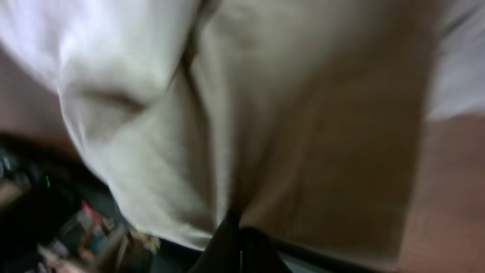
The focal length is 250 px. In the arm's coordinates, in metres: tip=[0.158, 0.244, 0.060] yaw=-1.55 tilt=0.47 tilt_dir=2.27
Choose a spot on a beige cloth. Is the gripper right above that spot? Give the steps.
Beige cloth: at (265, 129)
Spot straight below the gripper: (280, 131)
Error right in the picture ≈ -0.008 m
Error up in the picture ≈ 0.000 m
Picture right, in the arm's axes = (cos(yaw), sin(yaw)) = (cos(-1.55), sin(-1.55)) = (0.021, -1.000)
Picture up, in the arm's axes = (-sin(yaw), cos(yaw)) = (1.000, 0.021)
Move = error right · picture right + error up · picture up = -0.008 · (0.021, -1.000) + 0.000 · (1.000, 0.021) = (0.000, 0.008) m
Goal = tip + move = (0.158, 0.244) + (0.000, 0.008) = (0.158, 0.252) m
Distance to move = √(0.000² + 0.008²) = 0.008 m
Lined up (within 0.02 m)? 0.008 < 0.02, so yes
